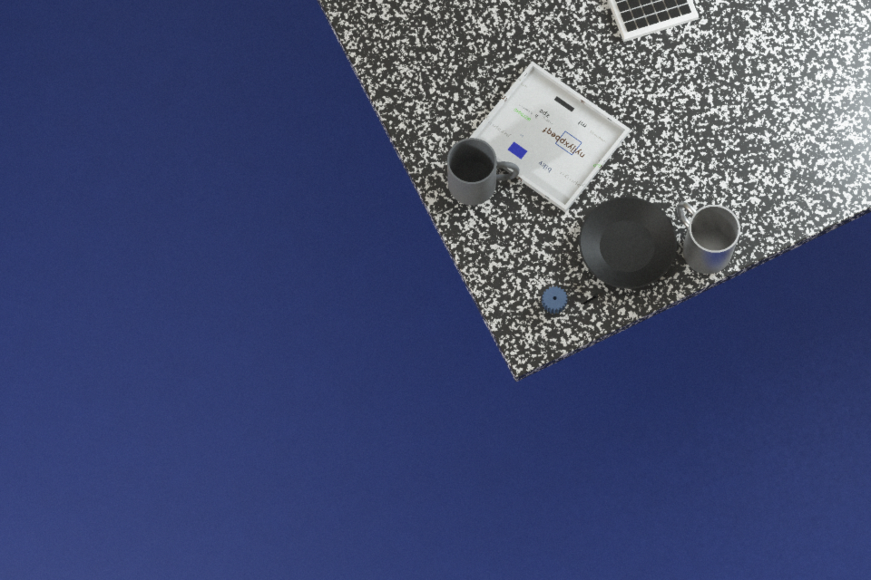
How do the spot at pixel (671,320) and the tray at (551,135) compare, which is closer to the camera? The tray at (551,135).
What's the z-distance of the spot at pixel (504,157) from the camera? 3.22 m.
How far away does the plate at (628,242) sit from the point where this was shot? 3.17 m.
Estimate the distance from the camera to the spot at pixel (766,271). 4.10 m.
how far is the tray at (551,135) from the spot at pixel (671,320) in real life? 0.95 m.
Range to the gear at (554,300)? 3.12 m.
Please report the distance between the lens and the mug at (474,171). 3.21 m.
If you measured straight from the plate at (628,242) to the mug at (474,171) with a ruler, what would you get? 0.27 m.
